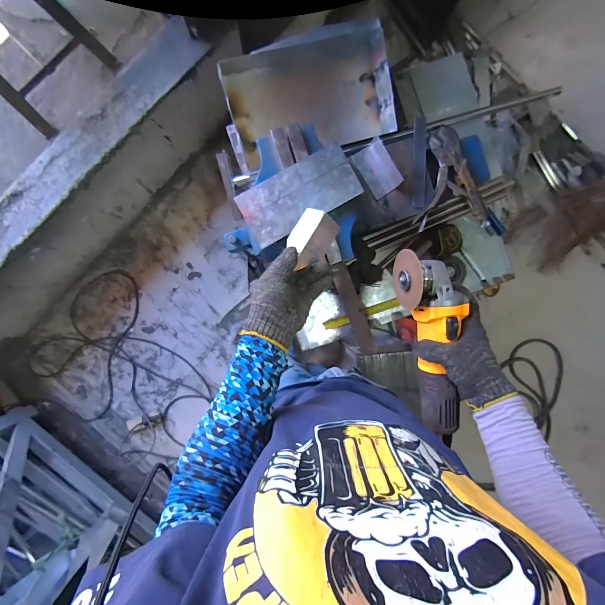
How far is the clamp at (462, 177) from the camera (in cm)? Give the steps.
Edge pixels: (434, 130), (493, 235)
True size: about 24.5 cm
Size in the image = sqrt((493 - 434)^2 + (235 - 130)^2) = 120 px
Focal length: about 310 px
Distance = focal length * true size / size in the image = 310 * 24.5 / 120 = 63.3 cm
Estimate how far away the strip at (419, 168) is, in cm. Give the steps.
Edge pixels: (420, 114), (419, 211)
True size: about 19.5 cm
Size in the image = sqrt((420 - 419)^2 + (211 - 114)^2) = 97 px
Distance = focal length * true size / size in the image = 310 * 19.5 / 97 = 62.3 cm
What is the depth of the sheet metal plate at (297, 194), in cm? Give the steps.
Edge pixels: (246, 224), (351, 165)
True size: about 21.1 cm
Size in the image = sqrt((351 - 246)^2 + (224 - 165)^2) = 120 px
Distance = focal length * true size / size in the image = 310 * 21.1 / 120 = 54.5 cm
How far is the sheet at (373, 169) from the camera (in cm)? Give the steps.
Edge pixels: (365, 147), (392, 191)
True size: about 10.2 cm
Size in the image = sqrt((392 - 365)^2 + (191 - 147)^2) = 52 px
Distance = focal length * true size / size in the image = 310 * 10.2 / 52 = 60.8 cm
